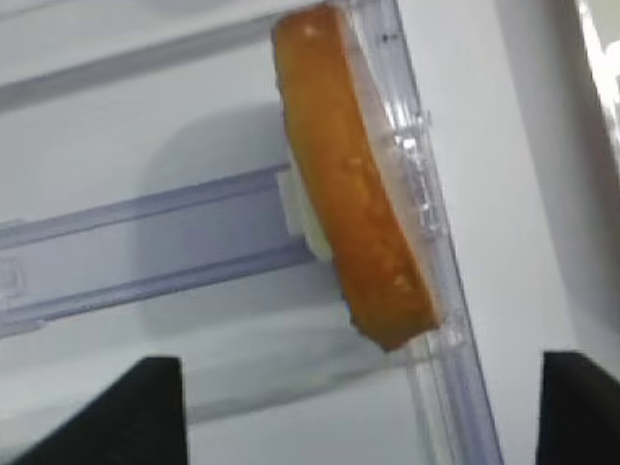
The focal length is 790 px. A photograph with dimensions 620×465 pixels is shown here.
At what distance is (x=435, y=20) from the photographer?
27.1cm

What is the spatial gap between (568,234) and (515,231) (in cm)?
1.8

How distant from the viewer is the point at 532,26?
0.266 meters

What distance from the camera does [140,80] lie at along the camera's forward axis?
0.287 meters

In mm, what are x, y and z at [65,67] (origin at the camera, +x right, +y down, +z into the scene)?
(-87, -59, 291)

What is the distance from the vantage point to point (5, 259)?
0.293m

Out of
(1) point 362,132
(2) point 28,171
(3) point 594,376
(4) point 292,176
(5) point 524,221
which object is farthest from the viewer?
(2) point 28,171

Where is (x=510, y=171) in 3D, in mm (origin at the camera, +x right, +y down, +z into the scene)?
(68, -21, 266)

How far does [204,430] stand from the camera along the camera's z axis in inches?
11.04

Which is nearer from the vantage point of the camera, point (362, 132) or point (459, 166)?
point (362, 132)

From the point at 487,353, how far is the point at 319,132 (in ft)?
0.404

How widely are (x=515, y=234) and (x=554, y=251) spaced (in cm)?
1.4

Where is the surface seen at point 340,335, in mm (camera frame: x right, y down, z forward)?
(11, 36, 274)

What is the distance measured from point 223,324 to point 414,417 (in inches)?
2.87

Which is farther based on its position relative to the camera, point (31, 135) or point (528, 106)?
point (31, 135)

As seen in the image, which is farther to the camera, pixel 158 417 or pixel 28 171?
pixel 28 171

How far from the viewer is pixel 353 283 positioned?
0.183 m

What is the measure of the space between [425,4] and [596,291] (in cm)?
11.3

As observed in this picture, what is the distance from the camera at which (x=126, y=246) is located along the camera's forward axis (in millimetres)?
286

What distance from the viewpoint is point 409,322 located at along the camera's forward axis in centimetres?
18.9

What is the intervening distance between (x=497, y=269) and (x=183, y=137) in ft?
0.389

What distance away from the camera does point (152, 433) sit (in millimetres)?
104

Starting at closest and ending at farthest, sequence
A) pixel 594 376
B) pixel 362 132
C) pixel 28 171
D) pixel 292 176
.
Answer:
pixel 594 376 < pixel 362 132 < pixel 292 176 < pixel 28 171
